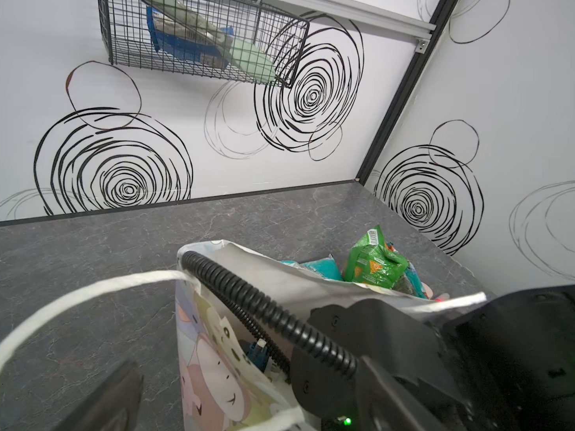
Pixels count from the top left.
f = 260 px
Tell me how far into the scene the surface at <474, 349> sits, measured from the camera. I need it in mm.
~174 mm

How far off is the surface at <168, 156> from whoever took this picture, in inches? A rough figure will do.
~23 in

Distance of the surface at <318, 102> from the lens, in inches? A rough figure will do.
~28 in

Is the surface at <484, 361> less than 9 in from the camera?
Yes

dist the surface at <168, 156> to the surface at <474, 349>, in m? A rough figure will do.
~0.59 m

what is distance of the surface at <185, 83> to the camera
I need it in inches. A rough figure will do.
~20 in

